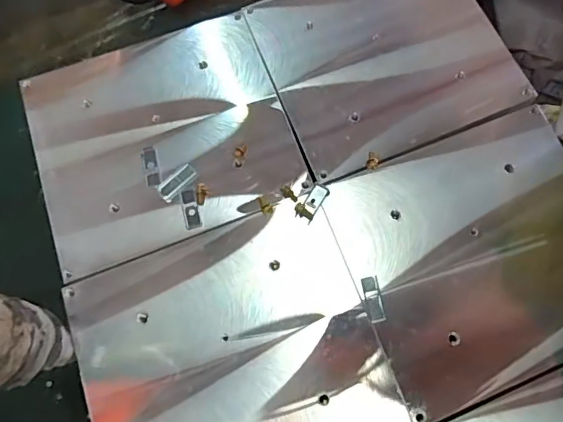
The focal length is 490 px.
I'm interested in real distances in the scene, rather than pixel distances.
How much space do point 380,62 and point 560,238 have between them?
168 mm

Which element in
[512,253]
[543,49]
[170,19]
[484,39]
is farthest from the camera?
[543,49]

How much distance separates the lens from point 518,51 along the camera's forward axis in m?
1.034

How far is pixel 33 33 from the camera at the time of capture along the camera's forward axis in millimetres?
437

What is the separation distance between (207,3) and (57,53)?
131 millimetres

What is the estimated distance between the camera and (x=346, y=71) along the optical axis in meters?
0.334

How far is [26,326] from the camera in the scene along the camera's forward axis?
0.803ft

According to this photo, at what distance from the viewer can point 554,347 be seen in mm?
261

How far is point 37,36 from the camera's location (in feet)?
1.429

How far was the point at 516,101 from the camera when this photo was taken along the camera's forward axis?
30.5cm

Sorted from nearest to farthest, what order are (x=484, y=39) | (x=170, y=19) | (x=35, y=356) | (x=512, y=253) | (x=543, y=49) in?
(x=35, y=356)
(x=512, y=253)
(x=484, y=39)
(x=170, y=19)
(x=543, y=49)

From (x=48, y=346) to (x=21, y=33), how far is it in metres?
0.299

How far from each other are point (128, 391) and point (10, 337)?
0.097 m

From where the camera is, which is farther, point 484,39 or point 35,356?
point 484,39

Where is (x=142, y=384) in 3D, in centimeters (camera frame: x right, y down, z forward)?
(-8.1, 10.4, 31.1)

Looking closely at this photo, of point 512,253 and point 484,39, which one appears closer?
point 512,253

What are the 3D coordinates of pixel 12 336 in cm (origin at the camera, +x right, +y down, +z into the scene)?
(-11.6, 5.5, 23.5)

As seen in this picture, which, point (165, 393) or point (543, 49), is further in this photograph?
point (543, 49)

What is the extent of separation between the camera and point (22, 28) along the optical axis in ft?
1.435

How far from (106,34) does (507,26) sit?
92.1 cm

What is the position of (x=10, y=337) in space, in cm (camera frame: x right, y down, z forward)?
(-11.7, 5.5, 23.4)

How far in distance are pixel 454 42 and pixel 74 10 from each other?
0.320m

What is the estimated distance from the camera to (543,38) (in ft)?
3.322
